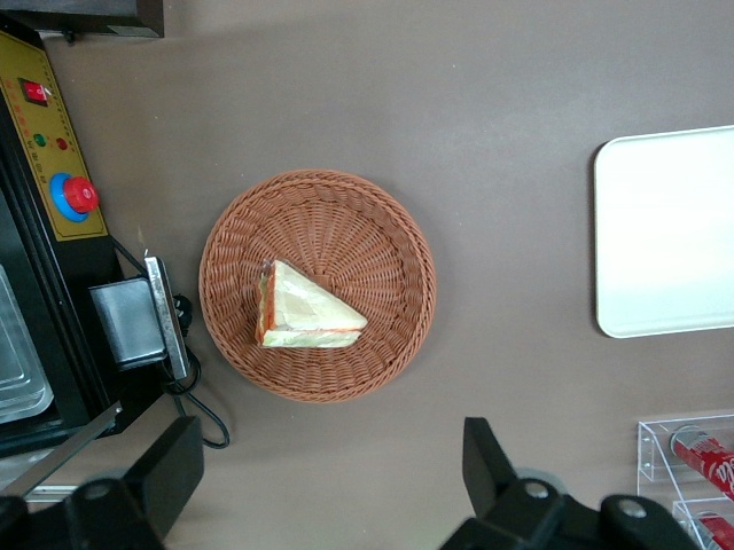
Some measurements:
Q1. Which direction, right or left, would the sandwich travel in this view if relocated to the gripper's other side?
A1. right

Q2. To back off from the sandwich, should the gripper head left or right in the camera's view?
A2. right

